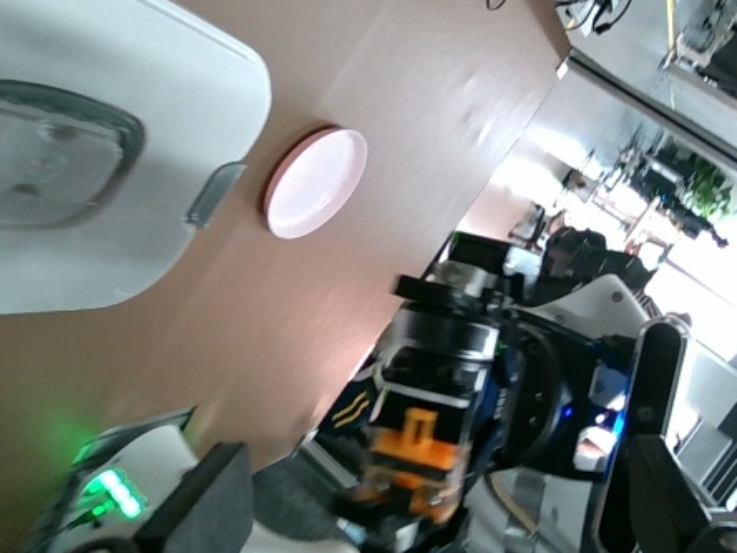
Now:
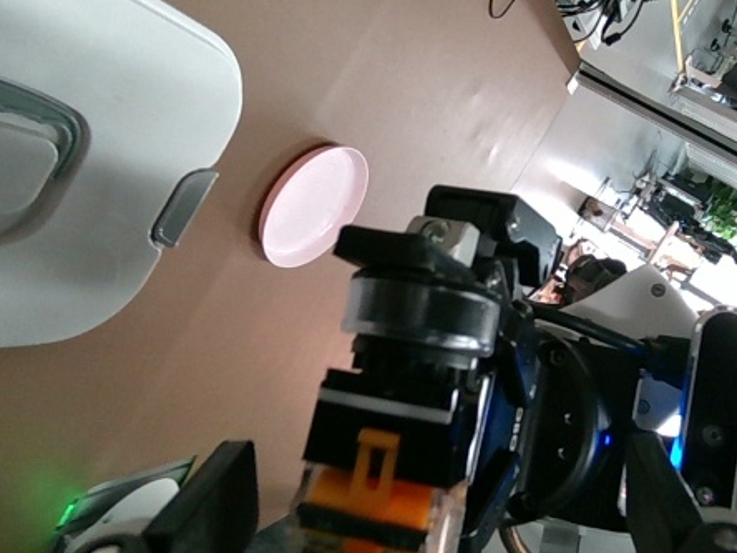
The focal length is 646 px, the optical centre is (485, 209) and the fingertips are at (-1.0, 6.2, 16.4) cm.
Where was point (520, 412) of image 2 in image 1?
[504, 391]
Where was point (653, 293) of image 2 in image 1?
[613, 298]
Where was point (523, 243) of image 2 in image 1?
[514, 274]
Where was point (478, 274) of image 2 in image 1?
[483, 302]
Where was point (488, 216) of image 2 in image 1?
[490, 257]
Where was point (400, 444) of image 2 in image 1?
[434, 418]
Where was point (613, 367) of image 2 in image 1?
[576, 357]
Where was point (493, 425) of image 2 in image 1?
[486, 401]
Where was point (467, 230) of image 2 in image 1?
[477, 272]
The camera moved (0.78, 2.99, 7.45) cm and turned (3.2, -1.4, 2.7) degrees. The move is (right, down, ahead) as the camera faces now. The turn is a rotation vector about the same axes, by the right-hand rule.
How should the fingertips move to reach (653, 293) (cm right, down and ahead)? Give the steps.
Same point in image 1: (613, 298)
Lens distortion: small
With the camera's turn undone = (613, 298) rotated by (-3.2, 1.4, -2.7) degrees = (636, 329)
Shift in y = 329 - 293 = 36 px
Pixels from centre = 329 - 209 = 120 px
Depth = (focal length * move down - pixels from centre * move ahead) / shift = (646 * 2.99 - 120 * 7.45) / 36 = (1931.54 - 894) / 36 = 1037.54 / 36 = 28.8 cm
Right of the camera = (x - centre x) * depth / focal length = (653 - 485) * 28.8 / 646 = 7.5 cm
Down from the camera = (y - centre y) * depth / focal length = (293 - 209) * 28.8 / 646 = 3.7 cm
From the fingertips = (right, down, depth) - fingertips = (7.5, 3.7, 28.8) - (-1.0, 6.2, 16.4) = (8.5, -2.5, 12.4) cm
Would closing now pinch that exact spot? no
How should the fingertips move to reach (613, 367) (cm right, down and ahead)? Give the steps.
Same point in image 1: (576, 357)
Lens distortion: small
With the camera's turn undone = (576, 357) rotated by (-3.2, 1.4, -2.7) degrees = (601, 391)
Shift in y = 391 - 367 = 24 px
Pixels from centre = 391 - 209 = 182 px
Depth = (focal length * move down - pixels from centre * move ahead) / shift = (646 * 2.99 - 182 * 7.45) / 24 = (1931.54 - 1355.9) / 24 = 575.64 / 24 = 24.0 cm
Right of the camera = (x - centre x) * depth / focal length = (613 - 485) * 24.0 / 646 = 4.8 cm
Down from the camera = (y - centre y) * depth / focal length = (367 - 209) * 24.0 / 646 = 5.9 cm
From the fingertips = (right, down, depth) - fingertips = (4.8, 5.9, 24.0) - (-1.0, 6.2, 16.4) = (5.8, -0.3, 7.6) cm
Would closing now pinch that exact spot? no
